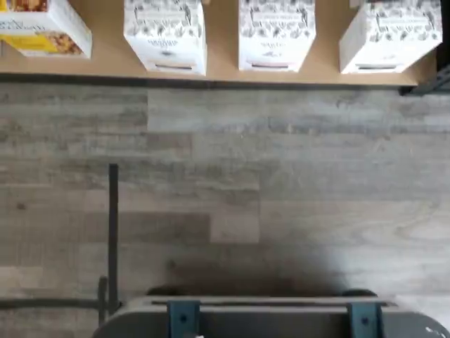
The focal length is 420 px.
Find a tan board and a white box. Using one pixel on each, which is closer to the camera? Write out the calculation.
Tan board: pixel (114, 60), depth: about 86.1 cm
White box: pixel (277, 28), depth: about 67.7 cm
Comparison: 67.7 < 86.1
Answer: white box
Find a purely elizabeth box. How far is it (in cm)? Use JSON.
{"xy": [39, 27], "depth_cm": 71.1}
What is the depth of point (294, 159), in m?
0.92
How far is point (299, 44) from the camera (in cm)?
70.2
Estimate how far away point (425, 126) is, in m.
0.92
